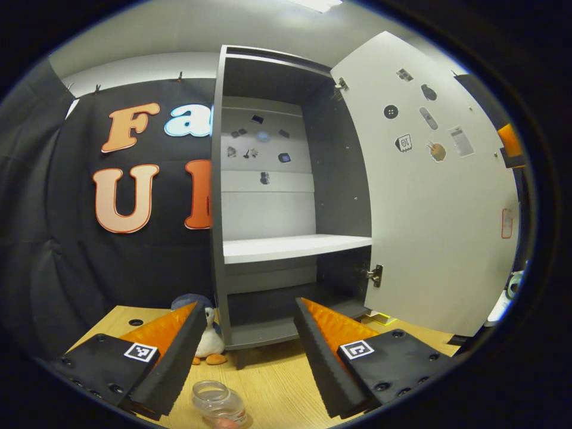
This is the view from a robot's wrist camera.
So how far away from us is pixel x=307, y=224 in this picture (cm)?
79.6 centimetres
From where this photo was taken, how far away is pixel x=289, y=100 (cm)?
72.4 centimetres
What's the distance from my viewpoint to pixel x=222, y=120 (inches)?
25.2 inches
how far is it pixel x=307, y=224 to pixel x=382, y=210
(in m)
0.383 metres
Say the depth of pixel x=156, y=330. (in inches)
2.6 inches
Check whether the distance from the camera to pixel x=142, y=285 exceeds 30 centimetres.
yes
